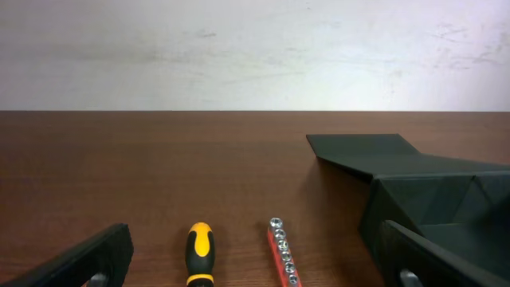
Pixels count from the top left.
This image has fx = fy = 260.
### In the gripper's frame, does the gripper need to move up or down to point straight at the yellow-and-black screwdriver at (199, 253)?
Down

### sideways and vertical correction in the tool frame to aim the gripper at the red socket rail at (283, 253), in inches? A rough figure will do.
Right: 1 inch; down: 6 inches

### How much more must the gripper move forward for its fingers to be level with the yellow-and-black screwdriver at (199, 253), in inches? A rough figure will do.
4 inches

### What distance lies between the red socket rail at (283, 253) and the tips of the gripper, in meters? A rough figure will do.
0.19 meters

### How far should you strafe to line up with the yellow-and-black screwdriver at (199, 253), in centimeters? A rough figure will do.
Left: 6 centimeters

